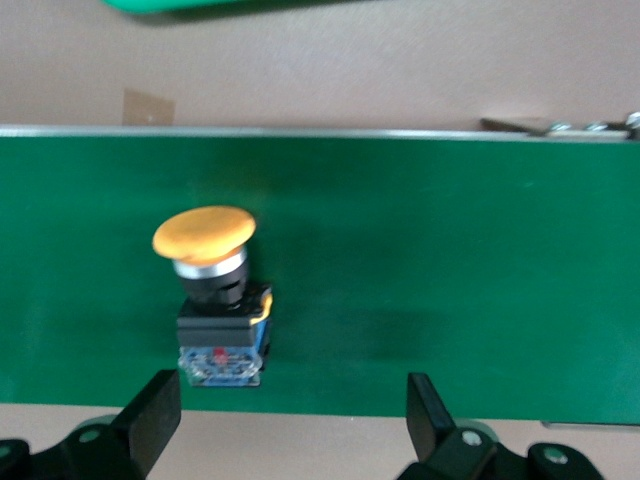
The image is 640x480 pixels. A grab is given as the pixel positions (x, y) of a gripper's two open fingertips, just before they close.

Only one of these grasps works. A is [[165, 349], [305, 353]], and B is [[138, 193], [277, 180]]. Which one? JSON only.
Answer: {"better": "A", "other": "misses"}

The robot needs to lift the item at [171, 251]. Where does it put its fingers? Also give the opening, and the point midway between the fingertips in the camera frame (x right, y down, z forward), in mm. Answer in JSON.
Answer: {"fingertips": [[169, 296], [295, 283]], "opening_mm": 57, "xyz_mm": [-40, 21, 170]}

